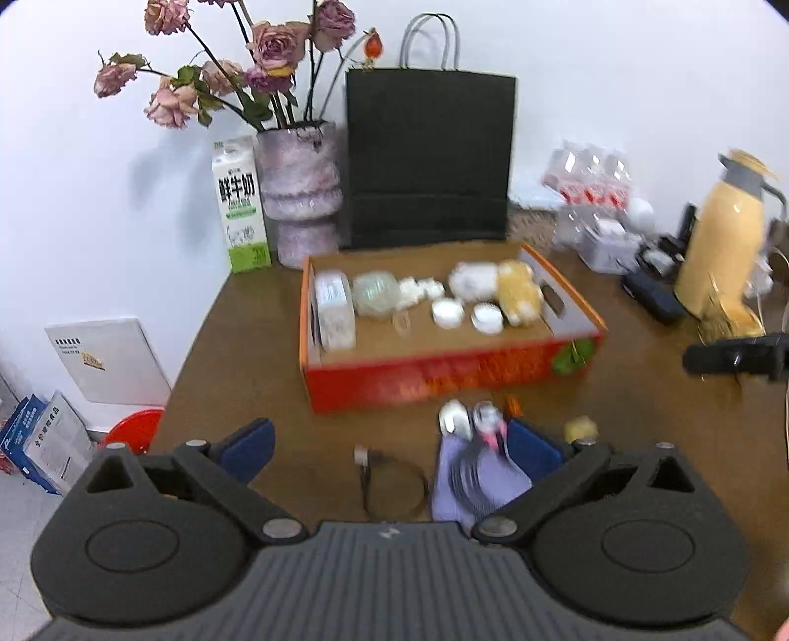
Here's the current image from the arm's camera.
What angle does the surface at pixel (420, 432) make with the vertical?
90 degrees
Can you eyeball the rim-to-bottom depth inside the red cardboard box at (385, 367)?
0.068 metres
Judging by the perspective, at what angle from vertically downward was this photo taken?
53 degrees
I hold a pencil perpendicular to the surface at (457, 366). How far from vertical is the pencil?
87 degrees
